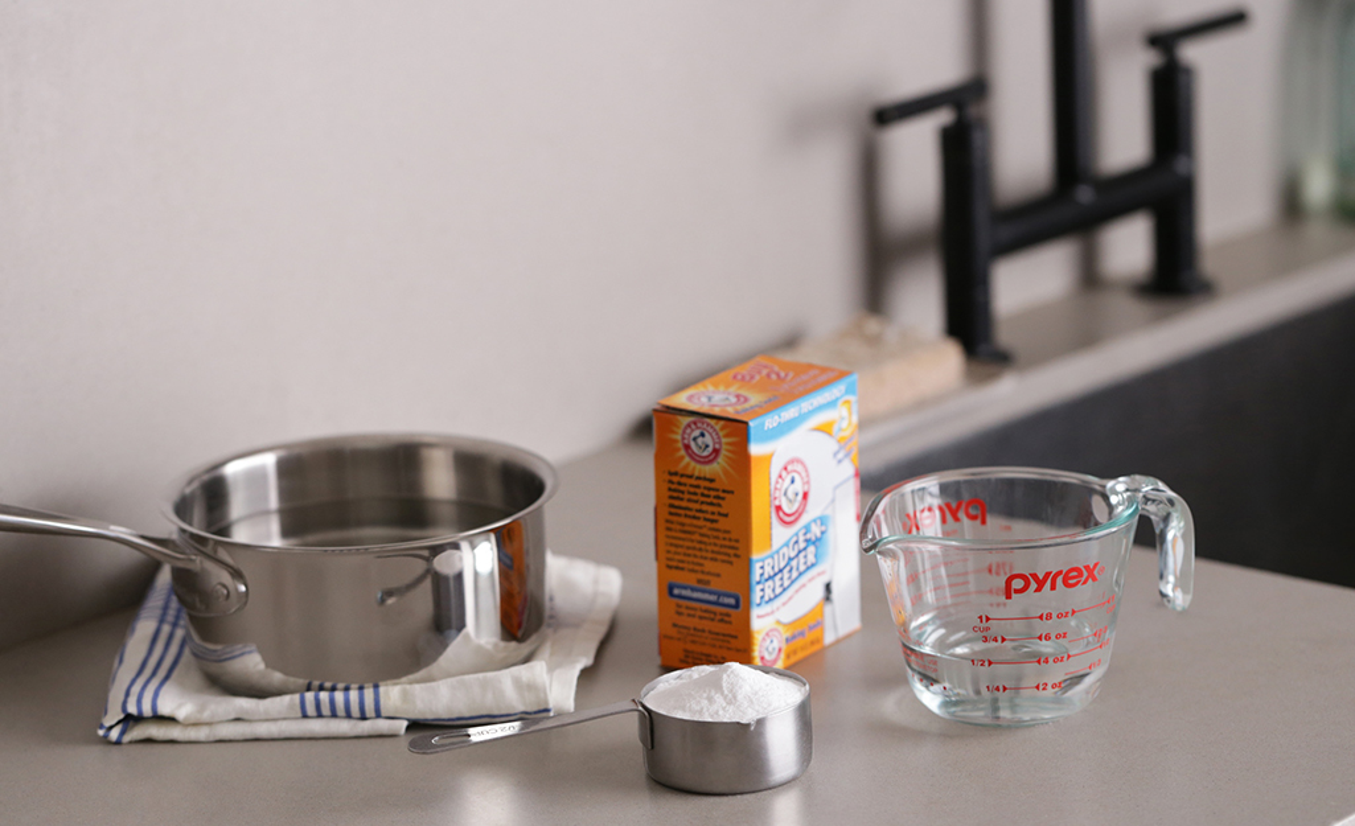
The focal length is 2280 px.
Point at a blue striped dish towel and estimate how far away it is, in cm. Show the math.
Pixel: (356, 709)
Edges: (107, 705), (595, 652)
Apparent span = √((595 − 107)² + (705 − 652)²) = 491 px
True span ≈ 19.4 cm
Distance from the camera = focal length × true span / apparent span = 2280 × 19.4 / 491 = 90.1 cm
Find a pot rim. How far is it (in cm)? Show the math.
Pixel: (368, 440)
Edges: (161, 500), (557, 476)
Apparent span = √((557 − 161)² + (500 − 476)²) = 397 px
True span ≈ 16.8 cm
Distance from the camera = focal length × true span / apparent span = 2280 × 16.8 / 397 = 96.5 cm
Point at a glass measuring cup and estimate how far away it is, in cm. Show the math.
Pixel: (1018, 584)
Edges: (896, 621), (1194, 530)
Apparent span = √((1194 − 896)² + (621 − 530)²) = 312 px
True span ≈ 12.0 cm
Distance from the camera = focal length × true span / apparent span = 2280 × 12.0 / 312 = 87.7 cm
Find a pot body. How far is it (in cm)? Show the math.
Pixel: (365, 554)
Edges: (175, 587), (543, 527)
Apparent span = √((543 − 175)² + (587 − 527)²) = 373 px
True span ≈ 14.9 cm
Distance from the camera = focal length × true span / apparent span = 2280 × 14.9 / 373 = 91.1 cm
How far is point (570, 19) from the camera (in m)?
1.173
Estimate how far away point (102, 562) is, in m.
1.032
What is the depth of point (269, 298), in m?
1.070
